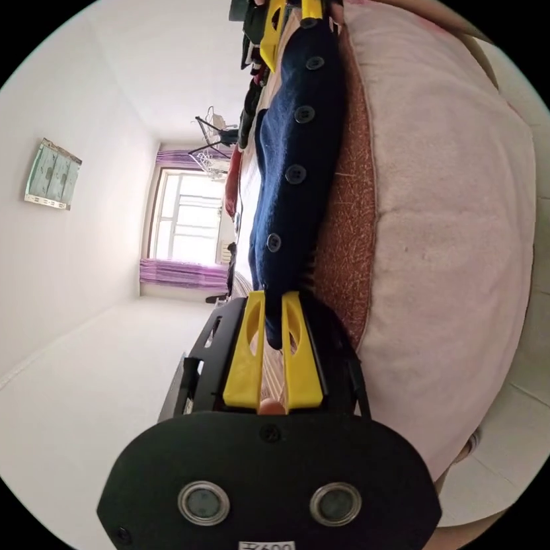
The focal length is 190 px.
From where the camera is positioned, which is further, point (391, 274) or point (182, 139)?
point (182, 139)

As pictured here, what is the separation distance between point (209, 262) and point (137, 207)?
8.105 ft

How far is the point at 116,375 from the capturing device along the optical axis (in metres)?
1.603

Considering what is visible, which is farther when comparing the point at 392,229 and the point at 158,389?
the point at 158,389

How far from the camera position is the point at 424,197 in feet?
0.284

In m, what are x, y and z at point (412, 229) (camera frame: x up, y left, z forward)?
(0.030, -0.084, 0.096)

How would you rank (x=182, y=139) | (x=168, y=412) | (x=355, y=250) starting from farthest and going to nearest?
(x=182, y=139) → (x=168, y=412) → (x=355, y=250)

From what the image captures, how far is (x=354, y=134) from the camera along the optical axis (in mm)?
127

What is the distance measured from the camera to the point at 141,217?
4.009m

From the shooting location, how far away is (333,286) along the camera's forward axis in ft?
0.507

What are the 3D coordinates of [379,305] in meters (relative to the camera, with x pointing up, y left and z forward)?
(-0.019, -0.070, 0.114)

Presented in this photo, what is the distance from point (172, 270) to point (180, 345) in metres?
2.488

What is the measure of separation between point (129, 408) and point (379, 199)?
7.964ft

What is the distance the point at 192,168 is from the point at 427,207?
18.219ft

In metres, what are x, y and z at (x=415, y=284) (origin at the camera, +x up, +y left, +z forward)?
(-0.004, -0.084, 0.094)

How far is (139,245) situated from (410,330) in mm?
5598

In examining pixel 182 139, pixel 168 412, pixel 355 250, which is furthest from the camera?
pixel 182 139

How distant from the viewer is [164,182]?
14.310 feet

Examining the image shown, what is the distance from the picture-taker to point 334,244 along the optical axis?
15.7 centimetres

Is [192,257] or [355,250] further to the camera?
[192,257]

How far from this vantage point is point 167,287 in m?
4.646

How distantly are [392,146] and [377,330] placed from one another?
12.9cm

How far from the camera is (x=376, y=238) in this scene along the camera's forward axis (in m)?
0.118
